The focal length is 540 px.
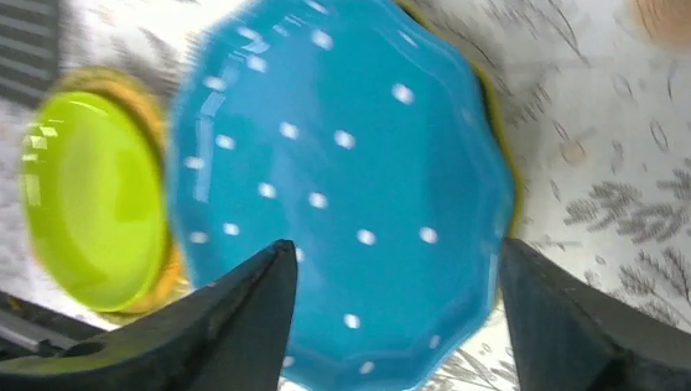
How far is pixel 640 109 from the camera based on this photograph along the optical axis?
206 mm

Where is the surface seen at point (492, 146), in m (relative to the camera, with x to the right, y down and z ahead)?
(0.057, -0.019, 0.202)

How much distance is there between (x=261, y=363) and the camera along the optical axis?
11.9 centimetres

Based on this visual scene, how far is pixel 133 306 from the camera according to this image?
37.5 centimetres

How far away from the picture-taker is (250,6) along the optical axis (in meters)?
0.258

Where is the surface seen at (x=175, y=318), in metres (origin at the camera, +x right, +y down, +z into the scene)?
(-0.029, 0.021, 0.094)

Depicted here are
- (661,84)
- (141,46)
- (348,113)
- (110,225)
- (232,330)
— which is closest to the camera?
(232,330)

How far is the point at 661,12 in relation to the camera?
0.197 meters

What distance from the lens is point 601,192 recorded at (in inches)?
8.66

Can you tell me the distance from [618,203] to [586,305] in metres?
0.147

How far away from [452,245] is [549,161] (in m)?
0.058

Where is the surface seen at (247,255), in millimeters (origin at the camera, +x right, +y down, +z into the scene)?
(-53, 33, 304)

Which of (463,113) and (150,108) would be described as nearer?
(463,113)

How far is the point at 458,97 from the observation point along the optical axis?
0.210 metres

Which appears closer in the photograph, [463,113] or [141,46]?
[463,113]

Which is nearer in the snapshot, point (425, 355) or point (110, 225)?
point (425, 355)

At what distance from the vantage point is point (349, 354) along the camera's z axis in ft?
0.874

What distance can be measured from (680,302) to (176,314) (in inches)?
8.02

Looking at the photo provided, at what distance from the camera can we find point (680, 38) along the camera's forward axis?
195mm

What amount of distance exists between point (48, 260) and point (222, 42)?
0.240 m

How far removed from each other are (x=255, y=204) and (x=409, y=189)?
94 mm

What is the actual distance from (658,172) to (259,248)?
7.84 inches

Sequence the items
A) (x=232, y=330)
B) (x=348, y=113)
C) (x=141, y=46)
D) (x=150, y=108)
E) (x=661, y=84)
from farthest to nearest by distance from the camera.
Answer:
(x=141, y=46) → (x=150, y=108) → (x=348, y=113) → (x=661, y=84) → (x=232, y=330)
